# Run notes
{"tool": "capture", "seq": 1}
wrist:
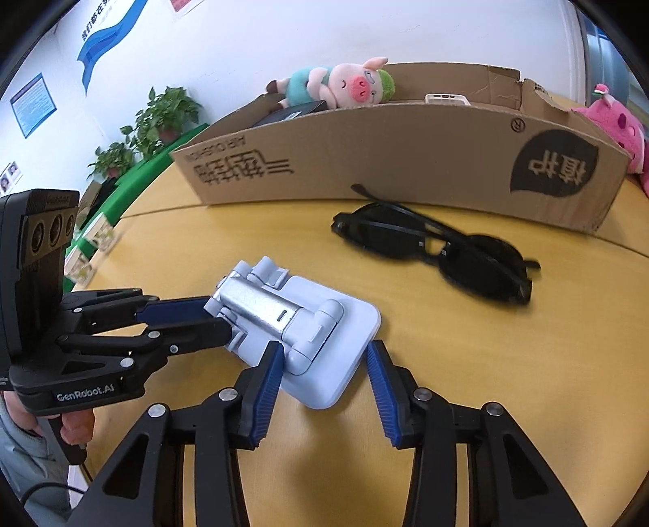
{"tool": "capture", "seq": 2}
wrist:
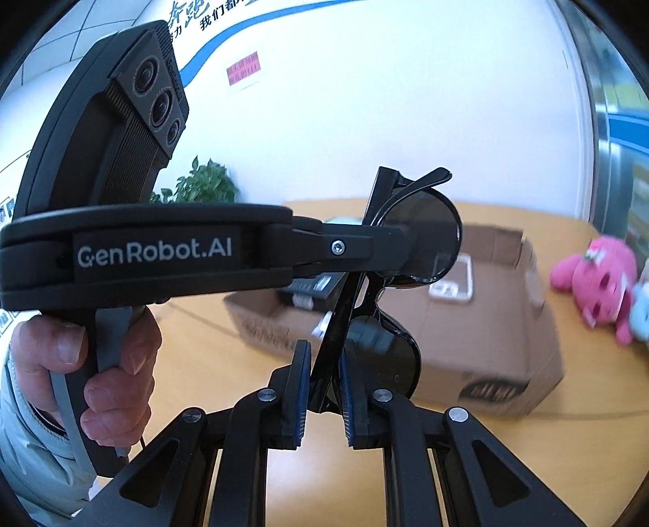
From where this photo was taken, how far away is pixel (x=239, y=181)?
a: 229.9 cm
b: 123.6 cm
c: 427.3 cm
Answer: b
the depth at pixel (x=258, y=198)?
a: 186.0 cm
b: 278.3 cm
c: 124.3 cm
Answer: c
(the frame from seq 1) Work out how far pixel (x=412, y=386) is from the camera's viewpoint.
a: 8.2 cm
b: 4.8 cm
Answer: a
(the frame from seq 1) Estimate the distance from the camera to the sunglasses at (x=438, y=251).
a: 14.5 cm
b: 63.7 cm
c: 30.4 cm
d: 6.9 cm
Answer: a
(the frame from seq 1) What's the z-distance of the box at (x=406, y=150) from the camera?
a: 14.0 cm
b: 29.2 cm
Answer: a
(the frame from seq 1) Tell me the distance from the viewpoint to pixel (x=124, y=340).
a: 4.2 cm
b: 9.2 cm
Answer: b
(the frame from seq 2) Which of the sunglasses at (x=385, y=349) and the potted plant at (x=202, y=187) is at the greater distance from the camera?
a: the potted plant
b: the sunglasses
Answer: a
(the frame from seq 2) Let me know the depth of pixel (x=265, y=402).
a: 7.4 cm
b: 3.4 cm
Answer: a
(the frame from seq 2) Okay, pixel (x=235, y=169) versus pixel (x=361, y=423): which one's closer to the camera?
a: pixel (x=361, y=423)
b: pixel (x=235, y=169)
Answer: a
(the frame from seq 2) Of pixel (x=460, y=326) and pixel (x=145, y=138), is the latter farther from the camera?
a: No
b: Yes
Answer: a
